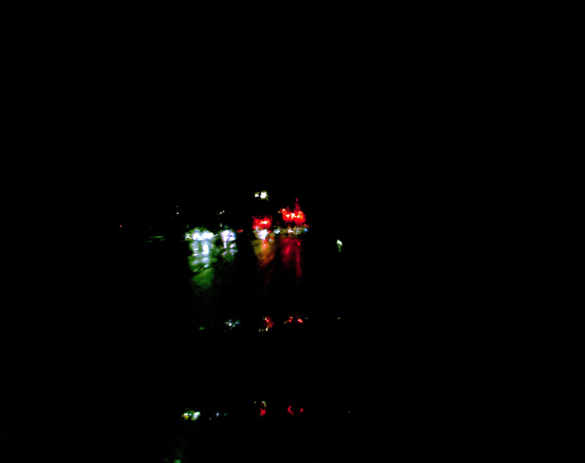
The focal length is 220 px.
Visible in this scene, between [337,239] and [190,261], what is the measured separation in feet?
28.4

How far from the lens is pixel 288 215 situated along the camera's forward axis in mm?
69016

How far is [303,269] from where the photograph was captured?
349 inches

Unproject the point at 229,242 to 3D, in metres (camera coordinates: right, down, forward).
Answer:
(-8.75, 1.60, 28.67)

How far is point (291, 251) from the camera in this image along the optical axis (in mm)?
16413

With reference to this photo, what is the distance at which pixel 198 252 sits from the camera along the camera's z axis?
16067 millimetres

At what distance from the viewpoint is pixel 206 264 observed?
402 inches

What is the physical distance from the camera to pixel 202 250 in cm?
1693

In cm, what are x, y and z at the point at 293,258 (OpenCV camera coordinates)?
(-19, 161, 1260)

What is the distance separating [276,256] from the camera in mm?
13185

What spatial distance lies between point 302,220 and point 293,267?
198ft

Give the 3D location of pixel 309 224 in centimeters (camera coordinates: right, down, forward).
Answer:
(426, -172, 6925)

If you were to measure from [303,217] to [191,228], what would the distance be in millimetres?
32396

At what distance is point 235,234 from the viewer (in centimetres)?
2887

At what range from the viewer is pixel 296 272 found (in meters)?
8.39

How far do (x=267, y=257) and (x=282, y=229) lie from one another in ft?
217
